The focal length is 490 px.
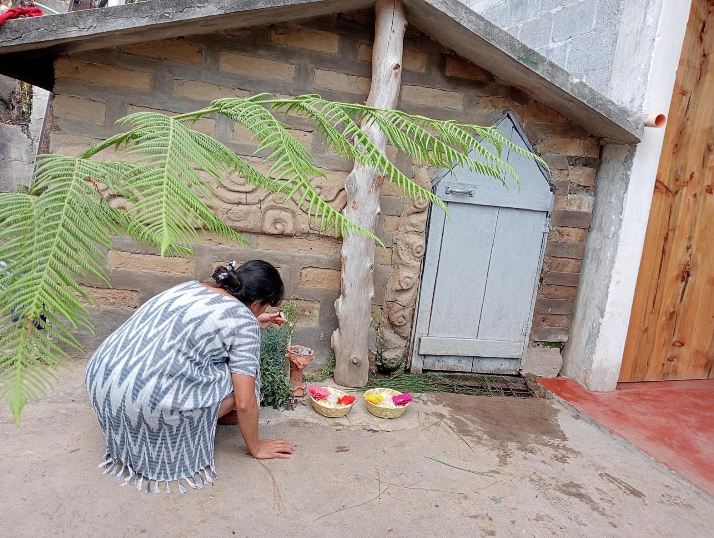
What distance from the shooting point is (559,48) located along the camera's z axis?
4.09 m

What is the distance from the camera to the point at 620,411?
135 inches

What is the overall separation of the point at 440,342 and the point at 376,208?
4.02 feet

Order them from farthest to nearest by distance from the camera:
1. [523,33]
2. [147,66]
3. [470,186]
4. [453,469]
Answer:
[523,33] > [470,186] > [147,66] > [453,469]

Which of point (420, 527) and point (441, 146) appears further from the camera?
point (420, 527)

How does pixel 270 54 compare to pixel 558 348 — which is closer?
pixel 270 54

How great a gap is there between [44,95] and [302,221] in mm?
5360

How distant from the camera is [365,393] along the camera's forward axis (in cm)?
322

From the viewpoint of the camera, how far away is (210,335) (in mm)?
2061

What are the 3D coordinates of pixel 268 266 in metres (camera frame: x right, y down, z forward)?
(-0.41, -0.01, 2.26)

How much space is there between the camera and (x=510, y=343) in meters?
3.88

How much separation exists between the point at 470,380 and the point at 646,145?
214 centimetres

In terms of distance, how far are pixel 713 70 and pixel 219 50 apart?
362 cm

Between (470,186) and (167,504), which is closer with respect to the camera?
(167,504)

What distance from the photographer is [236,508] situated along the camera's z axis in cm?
207

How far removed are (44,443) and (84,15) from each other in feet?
7.14

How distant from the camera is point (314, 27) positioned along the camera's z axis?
10.5 feet

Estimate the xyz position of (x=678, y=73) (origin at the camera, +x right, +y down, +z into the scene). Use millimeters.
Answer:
(2344, -1425, 3545)

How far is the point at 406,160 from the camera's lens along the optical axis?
348 cm

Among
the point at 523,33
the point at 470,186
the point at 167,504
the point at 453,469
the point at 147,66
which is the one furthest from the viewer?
the point at 523,33

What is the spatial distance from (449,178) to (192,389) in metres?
2.32

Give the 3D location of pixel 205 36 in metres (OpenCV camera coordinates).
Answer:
(-0.96, -1.46, 3.07)

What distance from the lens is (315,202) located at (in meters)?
1.02
